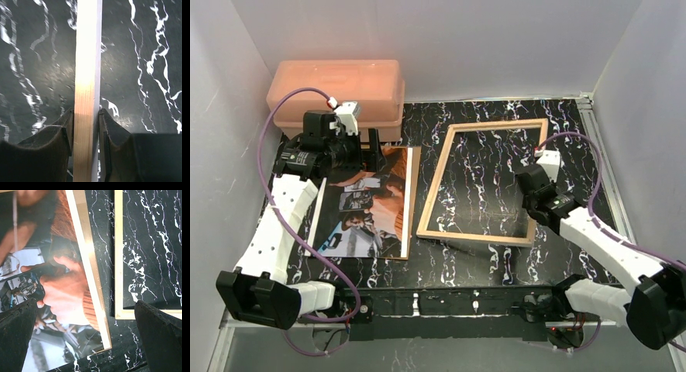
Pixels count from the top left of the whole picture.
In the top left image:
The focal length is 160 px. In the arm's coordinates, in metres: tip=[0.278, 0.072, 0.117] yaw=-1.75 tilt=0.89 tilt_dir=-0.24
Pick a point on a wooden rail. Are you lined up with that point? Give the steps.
Wooden rail: at (87, 56)
Going straight down, the gripper lands at: (86, 112)
Gap right in the image ~ 0.000 m
Gap up in the image ~ 0.044 m
Image right, in the arm's axes = (cos(yaw), sin(yaw)) = (cos(-1.75), sin(-1.75)) = (-0.178, -0.984)
Image up, in the arm's axes = (-sin(yaw), cos(yaw)) = (0.984, -0.178)
Move = gap right * image right + gap up * image up = 0.000 * (-0.178, -0.984) + 0.044 * (0.984, -0.178) = (0.043, -0.008) m
Target = tip + move = (0.278, 0.072) + (0.043, -0.008) = (0.321, 0.064) m
Length of the move = sqrt(0.043**2 + (-0.008)**2) = 0.044 m
Lined up (within 0.02 m)? 0.044 >= 0.02, so no
